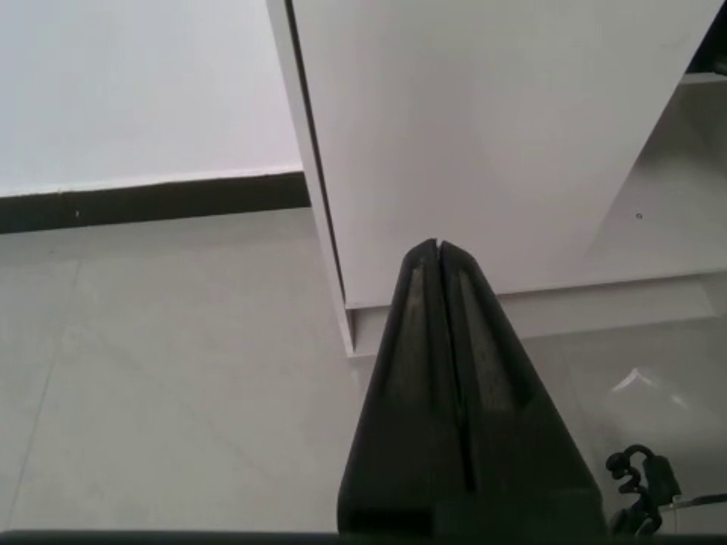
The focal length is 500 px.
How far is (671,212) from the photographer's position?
23.61 inches

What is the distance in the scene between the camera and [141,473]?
0.610m

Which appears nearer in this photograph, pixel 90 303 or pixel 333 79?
pixel 333 79

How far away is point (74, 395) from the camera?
0.666m

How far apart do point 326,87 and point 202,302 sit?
487 mm

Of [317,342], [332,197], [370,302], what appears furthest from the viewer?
[317,342]

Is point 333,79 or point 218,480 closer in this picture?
point 333,79

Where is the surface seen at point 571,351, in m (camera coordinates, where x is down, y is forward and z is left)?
(0.112, 0.676, -0.292)

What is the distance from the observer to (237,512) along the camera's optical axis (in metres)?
0.581

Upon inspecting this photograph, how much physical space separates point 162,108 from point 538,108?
50.6cm

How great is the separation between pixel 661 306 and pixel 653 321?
26 mm

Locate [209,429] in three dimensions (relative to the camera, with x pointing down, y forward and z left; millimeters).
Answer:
(200, 636, 197)

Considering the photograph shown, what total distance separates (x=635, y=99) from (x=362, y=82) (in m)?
0.202

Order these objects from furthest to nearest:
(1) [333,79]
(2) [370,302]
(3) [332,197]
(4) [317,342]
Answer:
(4) [317,342]
(2) [370,302]
(3) [332,197]
(1) [333,79]

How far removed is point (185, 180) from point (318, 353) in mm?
328

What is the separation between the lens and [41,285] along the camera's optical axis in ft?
2.481

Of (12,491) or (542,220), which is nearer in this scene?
(542,220)

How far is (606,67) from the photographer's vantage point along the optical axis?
327 mm

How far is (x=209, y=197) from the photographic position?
0.776 meters

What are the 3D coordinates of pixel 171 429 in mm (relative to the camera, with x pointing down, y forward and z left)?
(199, 637, 244)

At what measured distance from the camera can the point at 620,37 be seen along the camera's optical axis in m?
0.310

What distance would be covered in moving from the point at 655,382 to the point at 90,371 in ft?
2.526

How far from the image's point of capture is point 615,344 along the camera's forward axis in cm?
67.8
